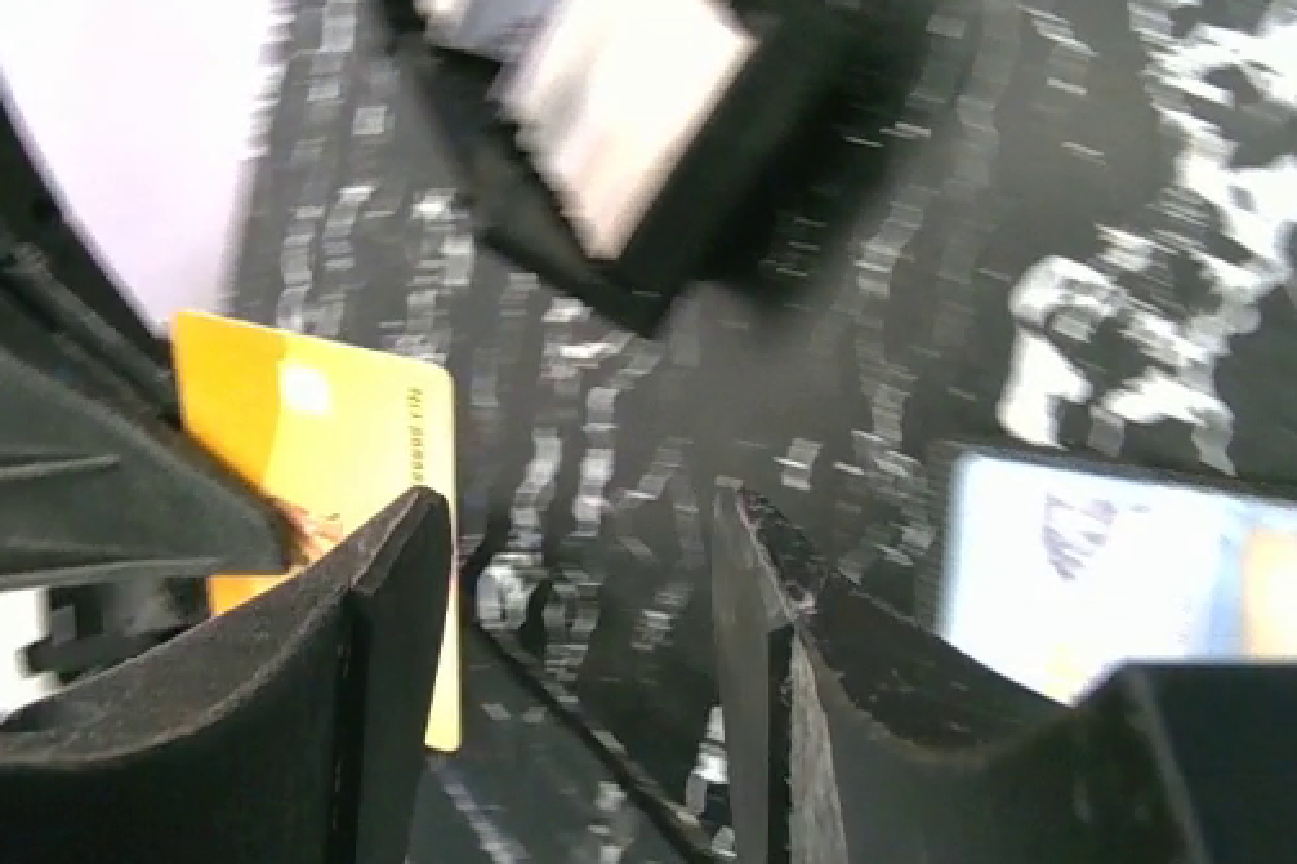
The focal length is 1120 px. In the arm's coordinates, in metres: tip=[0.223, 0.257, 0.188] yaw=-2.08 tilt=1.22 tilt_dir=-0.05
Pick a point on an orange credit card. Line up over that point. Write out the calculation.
Orange credit card: pixel (323, 413)
Going straight down, the gripper lands at: (1155, 512)
Offset right in the image ≈ -0.055 m
Offset up in the image ≈ 0.016 m
Image right, in the arm's axes = (cos(yaw), sin(yaw)) = (cos(-2.08), sin(-2.08)) = (-0.487, -0.873)
Image up, in the arm's axes = (-sin(yaw), cos(yaw)) = (0.873, -0.487)
Move = offset right × image right + offset up × image up = -0.055 × (-0.487, -0.873) + 0.016 × (0.873, -0.487) = (0.041, 0.040) m
Goal = tip + move = (0.223, 0.257) + (0.041, 0.040) = (0.264, 0.297) m
Distance to move = √(0.041² + 0.040²) = 0.057 m
Lined up to begin with (within 0.02 m)? 0.057 ≥ 0.02, so no
